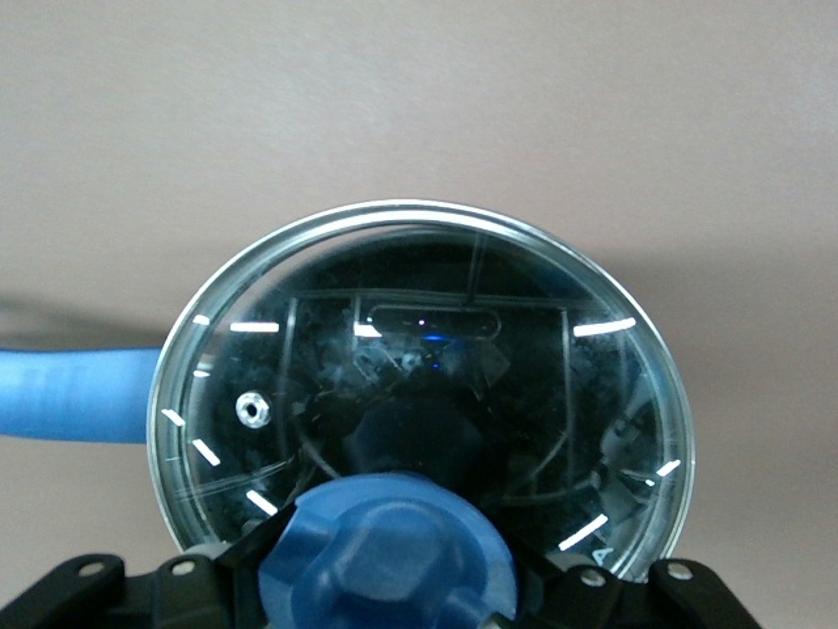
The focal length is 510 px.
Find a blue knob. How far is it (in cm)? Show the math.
Position in the image: (386, 545)
Endpoints: (270, 551), (510, 551)
Size in pixels = 510 - 270 = 240 px
Physical size: about 5.6 cm
Distance = focal length * physical size / size in pixels = 510 * 5.6 / 240 = 11.9 cm
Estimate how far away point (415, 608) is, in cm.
11.0
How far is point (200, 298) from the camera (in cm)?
15.9
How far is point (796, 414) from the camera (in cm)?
26.7
